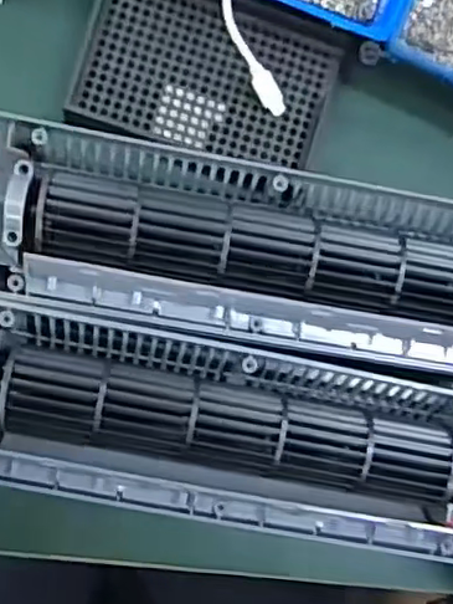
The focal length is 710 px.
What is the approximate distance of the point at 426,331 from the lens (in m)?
0.349

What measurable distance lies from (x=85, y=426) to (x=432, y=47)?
289 millimetres

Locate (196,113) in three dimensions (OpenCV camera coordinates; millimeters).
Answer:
(-16, -101, 406)

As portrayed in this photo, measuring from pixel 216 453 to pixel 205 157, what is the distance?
0.148 meters

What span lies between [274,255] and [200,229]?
0.126 ft

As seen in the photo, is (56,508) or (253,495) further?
(56,508)

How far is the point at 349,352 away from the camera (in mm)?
359

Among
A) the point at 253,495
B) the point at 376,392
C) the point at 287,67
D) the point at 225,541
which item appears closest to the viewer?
the point at 253,495

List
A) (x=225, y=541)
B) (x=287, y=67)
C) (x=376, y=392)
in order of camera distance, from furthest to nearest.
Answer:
(x=225, y=541) > (x=287, y=67) > (x=376, y=392)

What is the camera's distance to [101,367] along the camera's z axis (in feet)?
1.112

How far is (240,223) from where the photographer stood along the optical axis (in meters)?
0.352

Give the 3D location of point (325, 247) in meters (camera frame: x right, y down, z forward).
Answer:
(0.049, -0.025, 0.359)

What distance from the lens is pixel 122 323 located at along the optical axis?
35.0 centimetres

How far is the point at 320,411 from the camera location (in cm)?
35.1

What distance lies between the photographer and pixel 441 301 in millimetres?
369

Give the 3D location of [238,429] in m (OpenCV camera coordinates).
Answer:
(0.006, 0.062, 0.341)

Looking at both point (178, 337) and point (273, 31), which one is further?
point (273, 31)

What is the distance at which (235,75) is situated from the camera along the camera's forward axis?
41.0cm

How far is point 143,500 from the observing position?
0.336 meters

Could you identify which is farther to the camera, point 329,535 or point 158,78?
point 158,78

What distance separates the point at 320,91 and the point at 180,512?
0.242 metres

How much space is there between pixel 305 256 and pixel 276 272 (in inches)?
0.64

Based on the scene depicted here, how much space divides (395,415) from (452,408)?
0.032m
